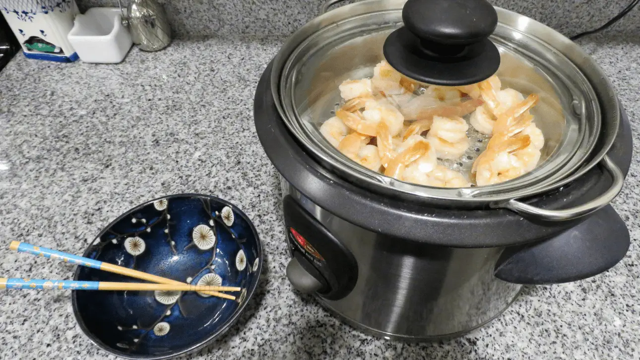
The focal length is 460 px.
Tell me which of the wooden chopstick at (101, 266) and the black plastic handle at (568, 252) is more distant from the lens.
The wooden chopstick is further away.

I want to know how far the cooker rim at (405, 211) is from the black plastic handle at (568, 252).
It's about 5.2 in.

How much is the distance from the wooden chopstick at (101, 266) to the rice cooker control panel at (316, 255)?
Looks like 7.9 in.

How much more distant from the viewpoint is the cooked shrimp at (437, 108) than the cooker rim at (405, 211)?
By about 4.0 in.

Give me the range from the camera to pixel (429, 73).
I'd estimate 12.6 in.

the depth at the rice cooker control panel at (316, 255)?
Roughly 13.8 in from the viewpoint.

